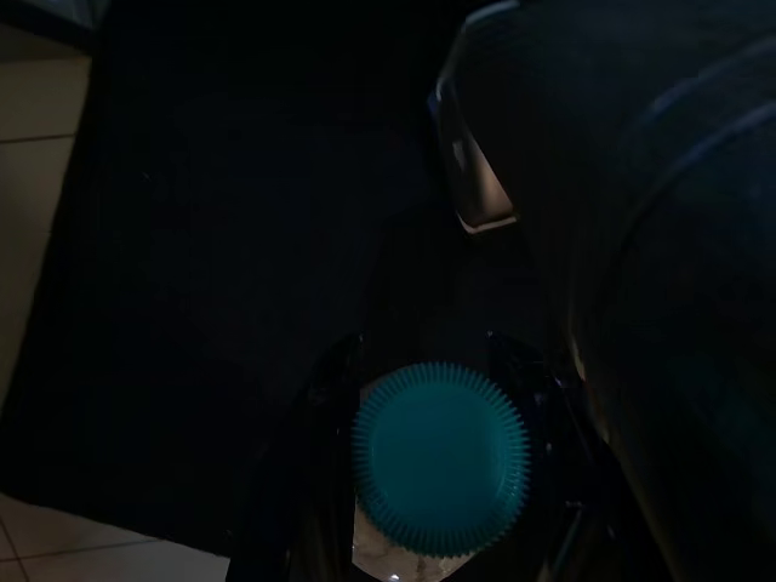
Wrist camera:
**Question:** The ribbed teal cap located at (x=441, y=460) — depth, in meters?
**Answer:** That's 0.079 meters.

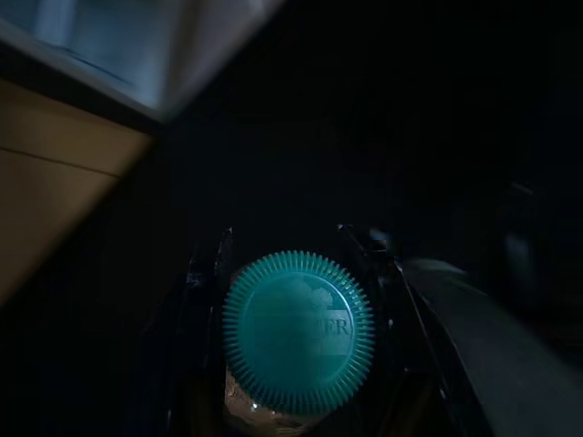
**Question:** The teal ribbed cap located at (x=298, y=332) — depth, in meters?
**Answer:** That's 0.074 meters.

